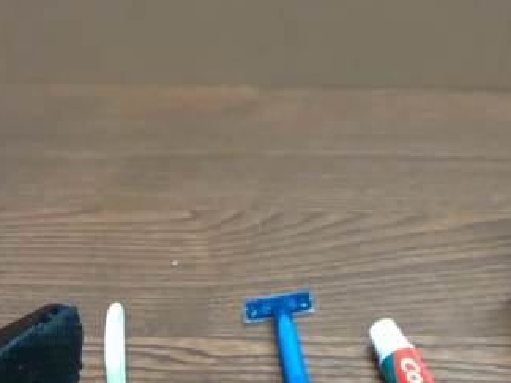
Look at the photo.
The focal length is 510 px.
[request] Should the jaws be shifted right to match up with the toothbrush at (x=117, y=312)?
[reply] no
[request] I need the approach-axis distance from the fingertips to the toothbrush at (x=117, y=312). Report lengths in millimeters.
[reply] ~158 millimeters
[request] What forward distance along the gripper's axis separates the fingertips from the smooth blue plastic razor? Report lengths in millimeters.
[reply] ~159 millimeters
[request] Would you need to slide right to line up with the smooth blue plastic razor?
[reply] no
